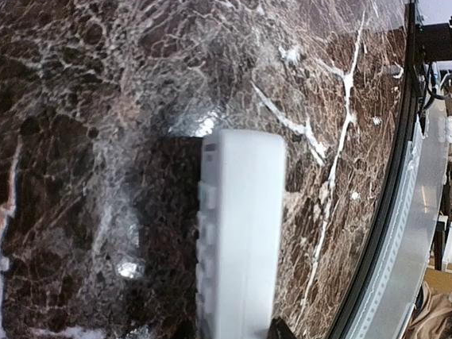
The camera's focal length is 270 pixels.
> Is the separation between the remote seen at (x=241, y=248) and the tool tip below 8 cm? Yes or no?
yes
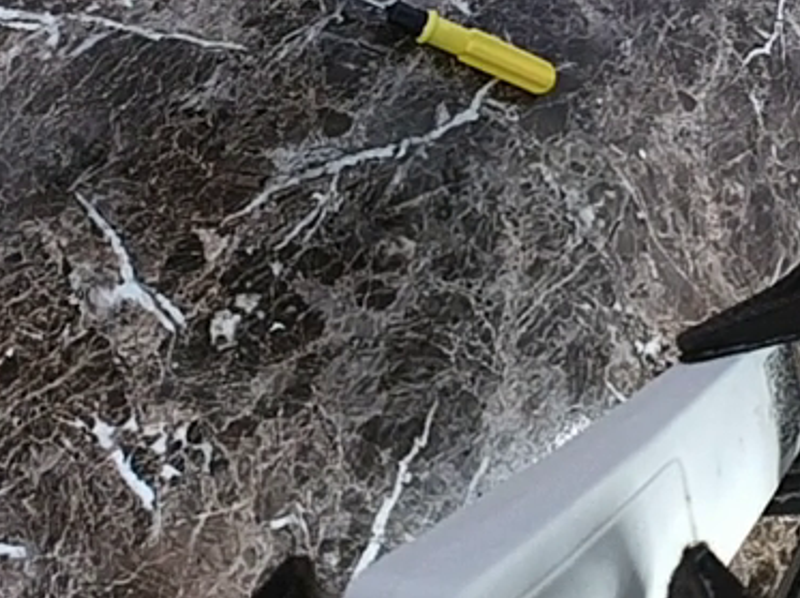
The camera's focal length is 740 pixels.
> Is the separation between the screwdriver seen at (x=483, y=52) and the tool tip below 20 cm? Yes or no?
no
